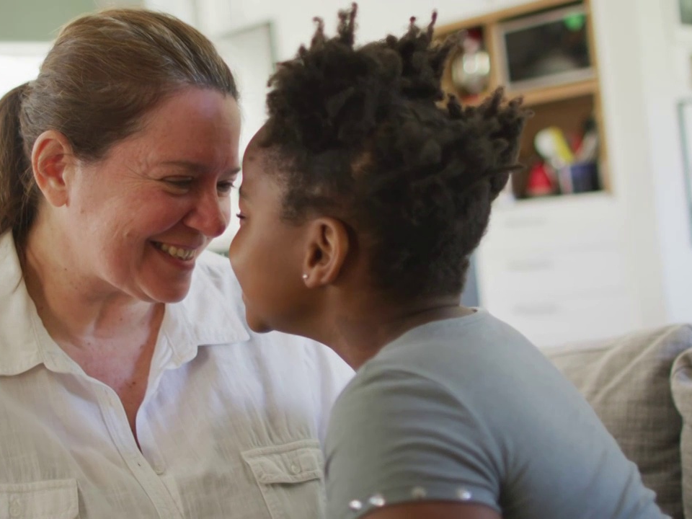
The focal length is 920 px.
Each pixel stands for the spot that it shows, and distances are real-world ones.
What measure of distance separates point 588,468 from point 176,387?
27.9 inches

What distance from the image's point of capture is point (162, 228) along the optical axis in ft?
4.26

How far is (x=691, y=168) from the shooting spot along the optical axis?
13.4ft

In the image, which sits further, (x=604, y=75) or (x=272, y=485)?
(x=604, y=75)

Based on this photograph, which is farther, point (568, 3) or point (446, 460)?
point (568, 3)

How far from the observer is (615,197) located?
13.8 ft

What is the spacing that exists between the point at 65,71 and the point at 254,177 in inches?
17.7

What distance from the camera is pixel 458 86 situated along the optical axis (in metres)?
4.88

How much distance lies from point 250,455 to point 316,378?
0.21 m

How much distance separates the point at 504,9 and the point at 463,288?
3727 mm

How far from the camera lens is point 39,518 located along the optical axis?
1.17 metres

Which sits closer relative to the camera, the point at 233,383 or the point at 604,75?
the point at 233,383

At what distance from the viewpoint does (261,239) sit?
40.6 inches

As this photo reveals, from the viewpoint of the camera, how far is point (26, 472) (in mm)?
1193

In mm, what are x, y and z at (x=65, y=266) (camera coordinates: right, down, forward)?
(-430, 11, 1389)

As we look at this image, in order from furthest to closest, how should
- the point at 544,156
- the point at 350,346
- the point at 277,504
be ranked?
1. the point at 544,156
2. the point at 277,504
3. the point at 350,346

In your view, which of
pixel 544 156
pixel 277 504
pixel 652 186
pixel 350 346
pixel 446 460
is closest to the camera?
pixel 446 460

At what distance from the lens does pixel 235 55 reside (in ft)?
17.3

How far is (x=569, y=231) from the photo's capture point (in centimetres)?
441

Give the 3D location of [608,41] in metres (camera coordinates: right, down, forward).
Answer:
(1.16, -0.96, 4.10)

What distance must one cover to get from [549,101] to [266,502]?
12.5 feet

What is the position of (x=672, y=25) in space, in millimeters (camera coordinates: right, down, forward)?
(1411, -1011, 4024)

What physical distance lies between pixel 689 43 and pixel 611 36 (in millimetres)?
352
